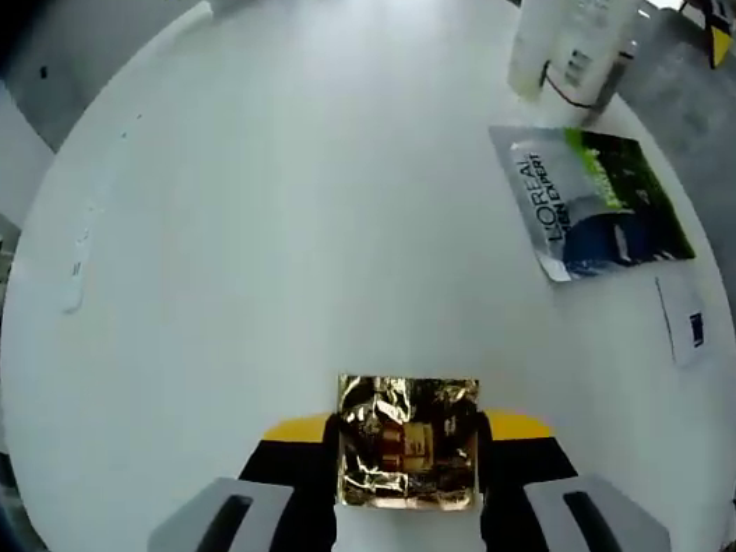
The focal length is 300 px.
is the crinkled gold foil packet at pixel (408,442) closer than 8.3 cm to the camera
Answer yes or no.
No
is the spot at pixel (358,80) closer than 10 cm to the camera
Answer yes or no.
No
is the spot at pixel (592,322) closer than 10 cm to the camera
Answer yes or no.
No
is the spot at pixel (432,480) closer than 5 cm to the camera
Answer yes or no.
No
